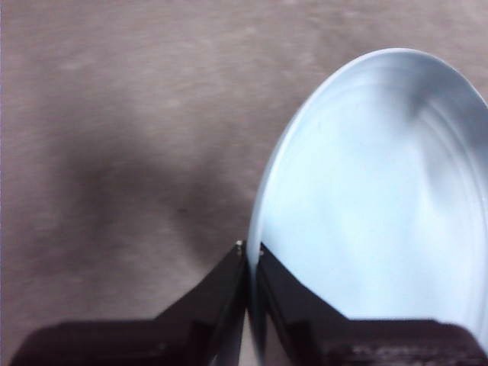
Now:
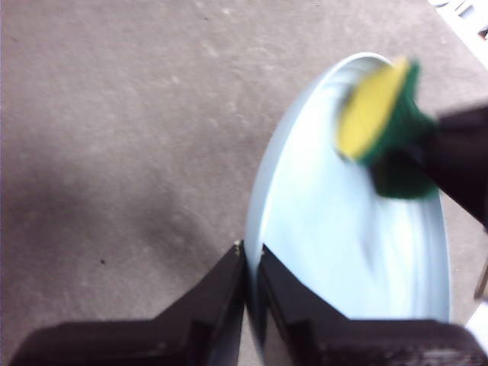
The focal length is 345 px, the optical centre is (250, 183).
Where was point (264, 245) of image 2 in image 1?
moved
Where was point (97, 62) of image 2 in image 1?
[175, 15]
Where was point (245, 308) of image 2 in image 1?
on the gripper
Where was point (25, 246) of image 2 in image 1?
[114, 190]
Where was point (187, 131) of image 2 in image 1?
[262, 84]
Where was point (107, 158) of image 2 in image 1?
[184, 110]
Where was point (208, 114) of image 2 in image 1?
[283, 67]
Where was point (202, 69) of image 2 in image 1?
[278, 18]
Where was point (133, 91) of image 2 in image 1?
[209, 44]
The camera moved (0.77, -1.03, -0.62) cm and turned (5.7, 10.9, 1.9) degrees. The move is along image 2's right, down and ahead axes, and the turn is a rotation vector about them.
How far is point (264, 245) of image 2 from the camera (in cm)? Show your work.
Match in image 1: it moved, so can't triangulate
Depth ≈ 12.4 cm
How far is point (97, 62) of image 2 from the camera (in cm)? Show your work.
Match in image 1: (175, 15)
Lens distortion: small
Without the rotation = (175, 15) rotated by (-5.7, -10.9, -1.9) degrees = (102, 50)
Shift in y = 50 - 62 = -12 px
Pixels from centre = 50 - 183 = -133 px
Depth = (focal length * move down - pixels from centre * move ahead) / shift = (345 * (-1.03) - (-133) * (-0.62)) / (-12) = (-355.35 - 82.46) / (-12) = -437.81 / (-12) = 36.5 cm
